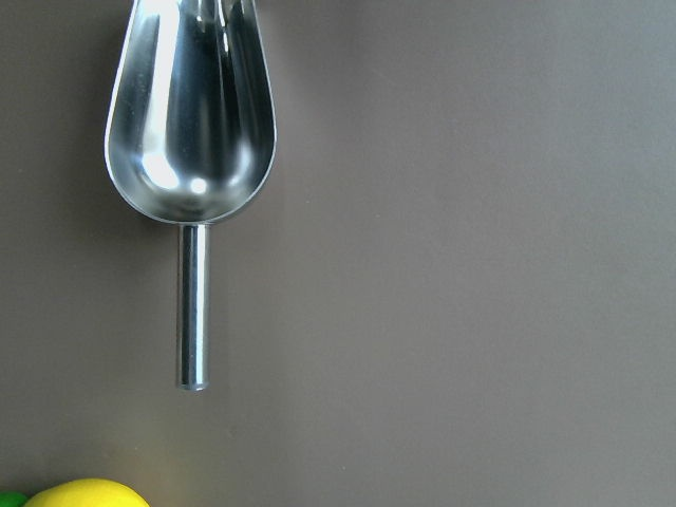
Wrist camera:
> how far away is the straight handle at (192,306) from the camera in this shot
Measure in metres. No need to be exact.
Approx. 0.28 metres.
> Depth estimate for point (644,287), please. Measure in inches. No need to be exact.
Approx. 13 inches.
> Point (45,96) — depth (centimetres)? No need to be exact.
Approx. 31 centimetres.
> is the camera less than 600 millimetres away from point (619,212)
Yes.
